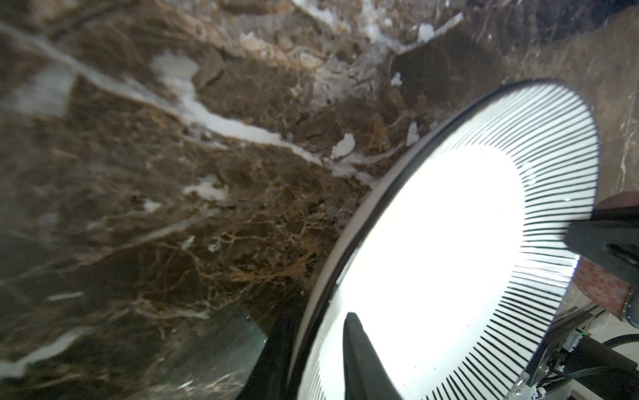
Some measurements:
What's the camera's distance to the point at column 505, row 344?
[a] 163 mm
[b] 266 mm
a
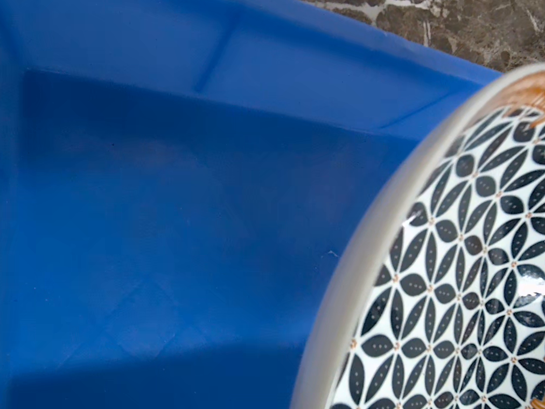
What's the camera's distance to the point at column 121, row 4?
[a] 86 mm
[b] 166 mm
b
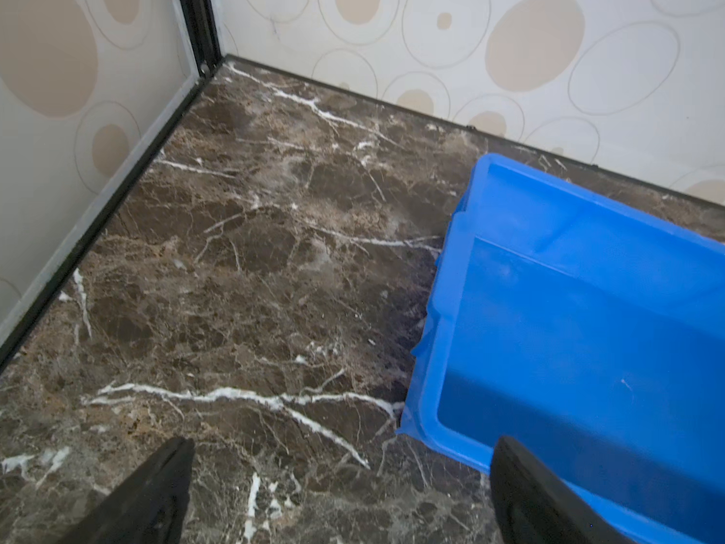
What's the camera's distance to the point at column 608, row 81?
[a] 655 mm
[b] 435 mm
b
